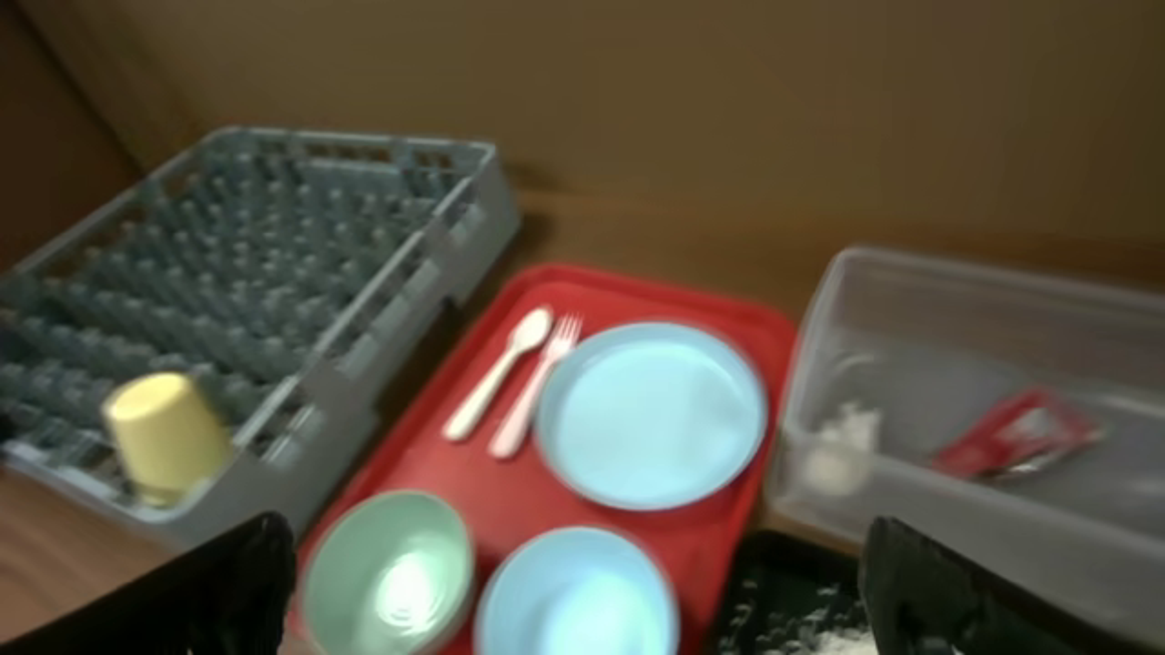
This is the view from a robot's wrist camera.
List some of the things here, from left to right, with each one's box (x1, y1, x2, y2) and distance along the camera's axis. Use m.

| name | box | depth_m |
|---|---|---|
| gray dish rack | [0, 127, 519, 548] | 0.671 |
| yellow cup | [102, 373, 233, 506] | 0.439 |
| red tray | [300, 266, 795, 653] | 0.468 |
| green bowl | [302, 491, 473, 655] | 0.441 |
| white plastic spoon | [442, 306, 553, 440] | 0.587 |
| light blue bowl | [475, 528, 679, 655] | 0.404 |
| white plastic fork | [488, 315, 582, 458] | 0.507 |
| light blue plate | [535, 322, 766, 511] | 0.501 |
| black container | [704, 531, 868, 655] | 0.387 |
| clear plastic bin | [766, 247, 1165, 644] | 0.475 |
| red snack packet | [932, 389, 1099, 479] | 0.422 |

